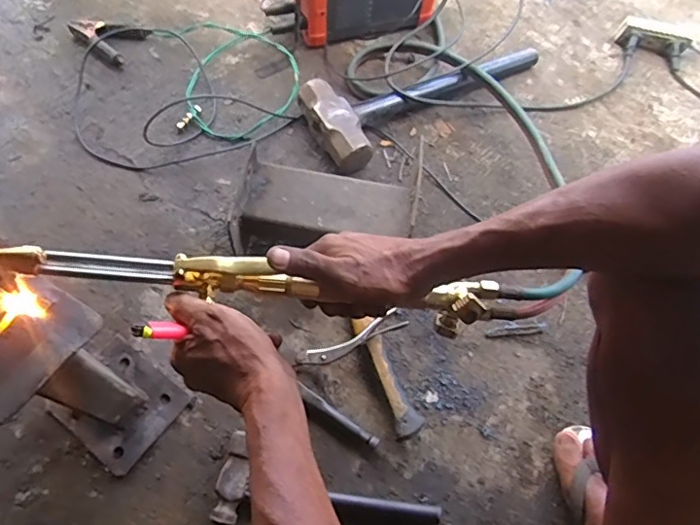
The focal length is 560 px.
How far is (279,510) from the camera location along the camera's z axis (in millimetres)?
348

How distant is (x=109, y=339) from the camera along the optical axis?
748 millimetres

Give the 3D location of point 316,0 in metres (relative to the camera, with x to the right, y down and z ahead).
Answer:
(-0.057, -0.436, 0.925)

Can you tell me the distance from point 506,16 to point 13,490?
43.58 inches

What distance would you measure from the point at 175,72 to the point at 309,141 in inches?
11.05

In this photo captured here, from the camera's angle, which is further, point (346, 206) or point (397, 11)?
point (397, 11)

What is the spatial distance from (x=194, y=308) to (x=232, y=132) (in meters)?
0.55

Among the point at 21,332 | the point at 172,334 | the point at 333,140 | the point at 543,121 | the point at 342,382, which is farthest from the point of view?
the point at 543,121

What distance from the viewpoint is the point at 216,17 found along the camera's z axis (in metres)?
1.03

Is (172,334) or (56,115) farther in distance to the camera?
(56,115)

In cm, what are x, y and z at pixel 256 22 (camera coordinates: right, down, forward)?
(-17.4, -44.3, 102.2)

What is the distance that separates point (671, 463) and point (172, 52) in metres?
0.95

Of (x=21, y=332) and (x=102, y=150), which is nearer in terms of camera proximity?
(x=21, y=332)

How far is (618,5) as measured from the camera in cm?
114.4

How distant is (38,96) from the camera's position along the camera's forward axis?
3.053ft

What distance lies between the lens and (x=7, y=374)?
0.49m

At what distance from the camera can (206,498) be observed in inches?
26.23

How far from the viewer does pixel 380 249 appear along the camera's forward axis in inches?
18.05

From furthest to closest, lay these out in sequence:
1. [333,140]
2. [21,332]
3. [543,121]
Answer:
[543,121], [333,140], [21,332]

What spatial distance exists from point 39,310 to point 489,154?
2.275ft

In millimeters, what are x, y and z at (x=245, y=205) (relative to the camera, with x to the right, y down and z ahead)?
(-141, -76, 742)

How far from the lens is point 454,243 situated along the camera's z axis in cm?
43.3

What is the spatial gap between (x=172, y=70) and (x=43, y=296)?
0.57 meters
